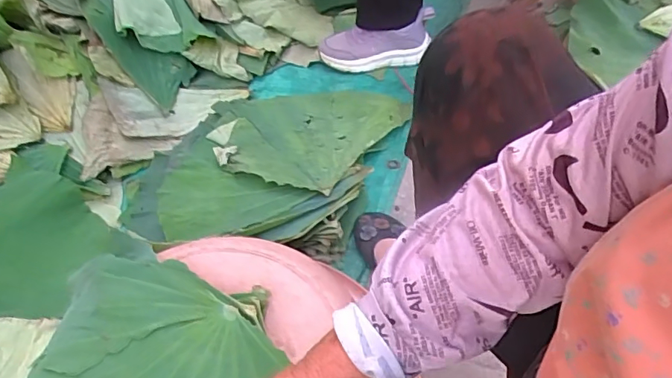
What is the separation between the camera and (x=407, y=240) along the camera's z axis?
36.4 centimetres

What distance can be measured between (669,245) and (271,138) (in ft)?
2.451

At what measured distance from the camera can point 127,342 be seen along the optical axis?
0.541 metres

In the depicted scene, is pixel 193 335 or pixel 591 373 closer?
pixel 591 373

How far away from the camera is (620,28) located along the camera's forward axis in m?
1.020

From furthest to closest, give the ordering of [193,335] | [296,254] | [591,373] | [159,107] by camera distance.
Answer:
[159,107], [296,254], [193,335], [591,373]

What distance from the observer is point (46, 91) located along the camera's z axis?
97.2 centimetres

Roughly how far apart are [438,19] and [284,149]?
0.570 metres

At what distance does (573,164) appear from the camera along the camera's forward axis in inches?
11.58

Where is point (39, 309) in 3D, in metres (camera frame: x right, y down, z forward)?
(-0.458, 0.187, 0.786)

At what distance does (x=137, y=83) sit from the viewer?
100.9cm

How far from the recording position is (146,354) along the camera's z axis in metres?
0.531

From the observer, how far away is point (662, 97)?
23.7 centimetres

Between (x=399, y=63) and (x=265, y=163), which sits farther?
(x=399, y=63)

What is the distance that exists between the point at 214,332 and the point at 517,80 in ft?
1.253

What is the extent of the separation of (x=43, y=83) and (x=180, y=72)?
254 millimetres

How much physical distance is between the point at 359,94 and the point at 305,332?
0.624 m

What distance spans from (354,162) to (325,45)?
0.366 m

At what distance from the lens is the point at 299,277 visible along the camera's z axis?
0.587 metres

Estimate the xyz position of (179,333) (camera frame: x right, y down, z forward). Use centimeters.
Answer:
(-16.6, 15.3, 53.9)

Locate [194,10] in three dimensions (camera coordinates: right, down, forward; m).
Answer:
(-0.312, -0.392, 1.118)

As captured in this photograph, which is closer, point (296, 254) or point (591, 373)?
point (591, 373)

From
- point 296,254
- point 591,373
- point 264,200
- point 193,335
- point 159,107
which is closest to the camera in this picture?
point 591,373
